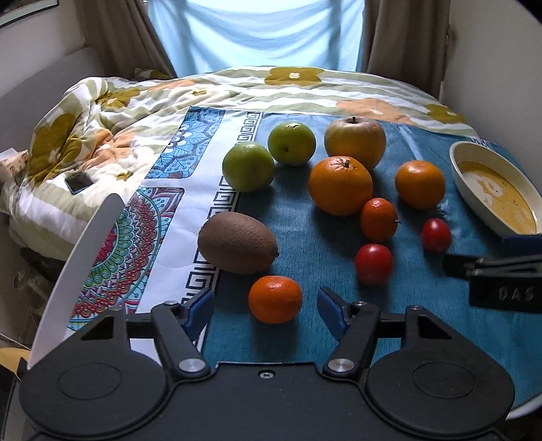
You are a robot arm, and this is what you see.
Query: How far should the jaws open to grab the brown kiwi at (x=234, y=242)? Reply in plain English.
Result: Side to side, the width of the brown kiwi at (x=234, y=242) is about 64 millimeters.
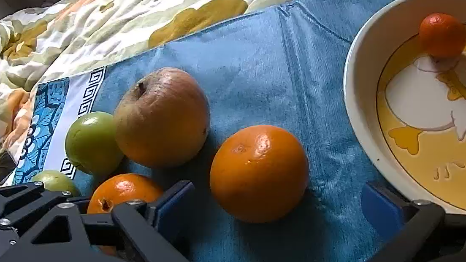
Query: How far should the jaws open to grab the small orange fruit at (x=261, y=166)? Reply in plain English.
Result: Side to side, the width of the small orange fruit at (x=261, y=166) is about 56 millimeters.
